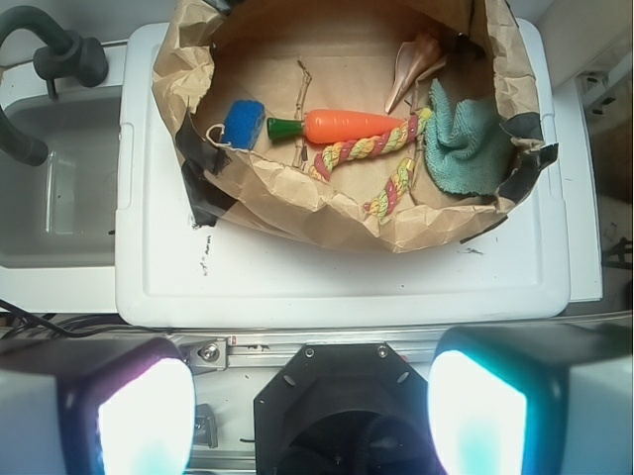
Q: Range to point (367, 71)?
A: ~0.303 m
Q: Estimate depth: point (299, 194).
A: ~0.177 m
Q: Please tell me whether point (389, 373) or point (333, 90) is farther from the camera.
A: point (333, 90)
Q: Need depth of point (169, 143) from the camera.
A: ~0.299 m
Q: Depth reading at point (349, 50)?
A: ~0.304 m
Q: how far away is point (202, 425) from the camera in this shot
A: ~0.279 m
